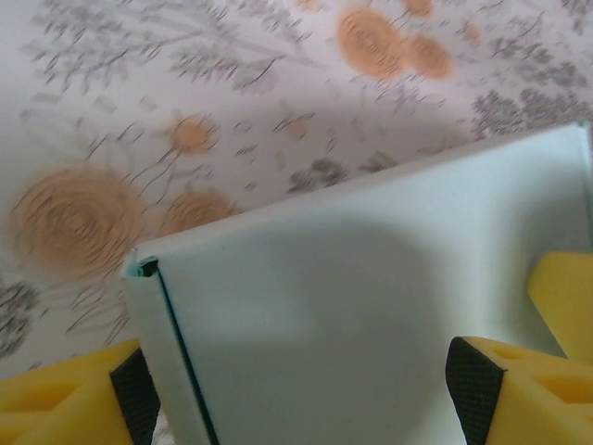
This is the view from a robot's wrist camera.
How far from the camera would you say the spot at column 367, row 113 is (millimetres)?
190mm

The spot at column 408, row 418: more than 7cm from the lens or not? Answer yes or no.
yes

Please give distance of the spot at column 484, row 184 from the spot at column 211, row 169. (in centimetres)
10.2cm

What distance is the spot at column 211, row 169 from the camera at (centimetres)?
15.0cm

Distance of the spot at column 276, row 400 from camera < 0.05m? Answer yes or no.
no

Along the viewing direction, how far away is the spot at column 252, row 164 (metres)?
0.158m

